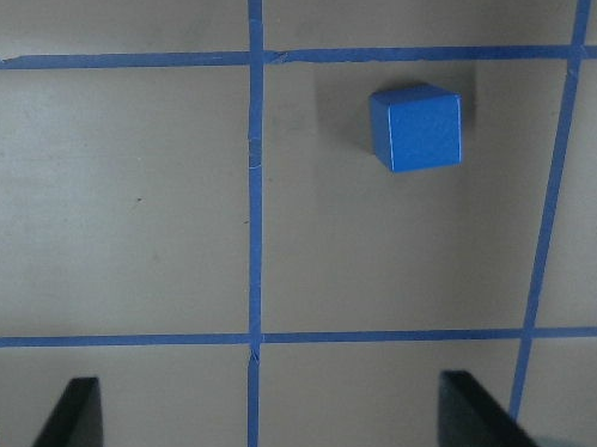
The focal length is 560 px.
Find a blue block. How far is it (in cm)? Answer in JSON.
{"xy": [415, 120], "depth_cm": 37.5}
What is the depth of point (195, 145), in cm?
43.3
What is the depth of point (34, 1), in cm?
40.1
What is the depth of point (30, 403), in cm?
50.6
